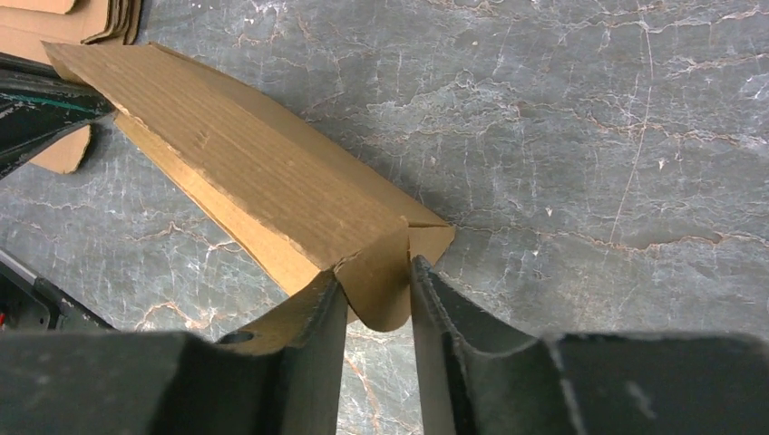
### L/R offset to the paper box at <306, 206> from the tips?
Left by 27 millimetres

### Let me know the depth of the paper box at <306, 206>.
144 millimetres

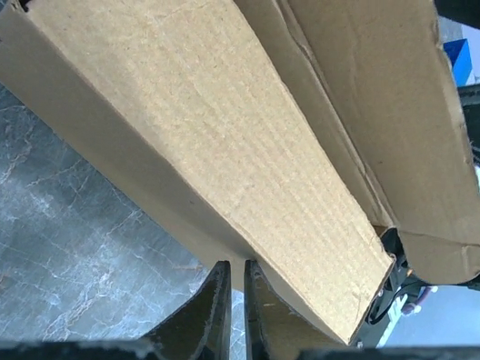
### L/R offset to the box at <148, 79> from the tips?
Left by 21 millimetres

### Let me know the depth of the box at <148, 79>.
99 millimetres

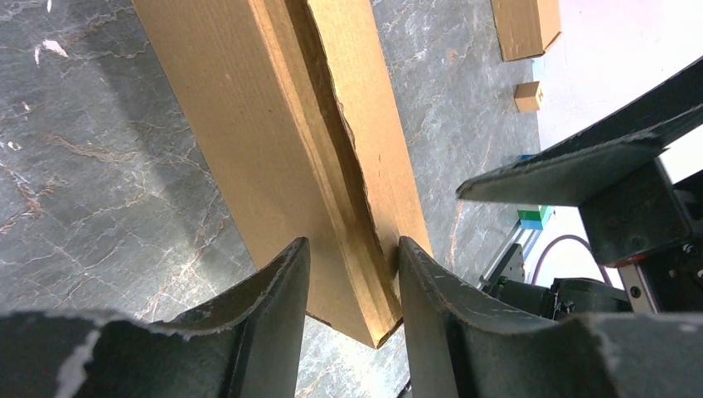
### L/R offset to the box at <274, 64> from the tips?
Left by 24 millimetres

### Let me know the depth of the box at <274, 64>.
114 millimetres

